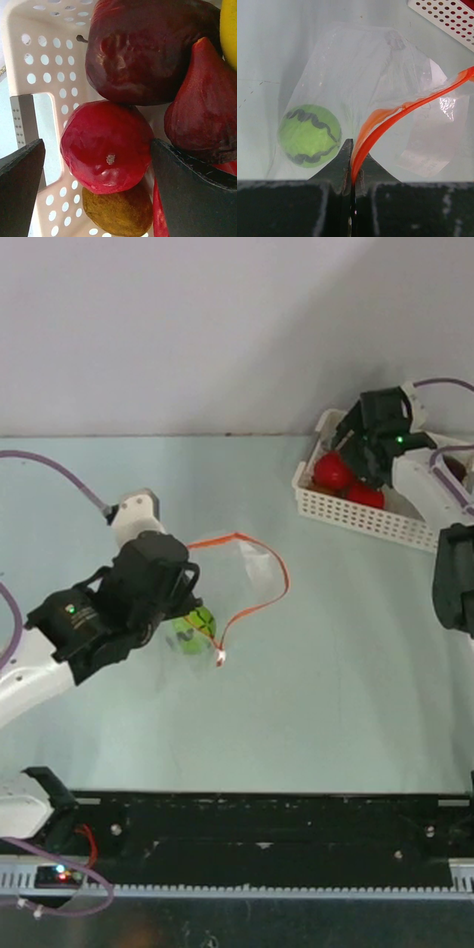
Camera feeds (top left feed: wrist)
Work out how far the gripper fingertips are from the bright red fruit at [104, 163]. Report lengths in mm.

18

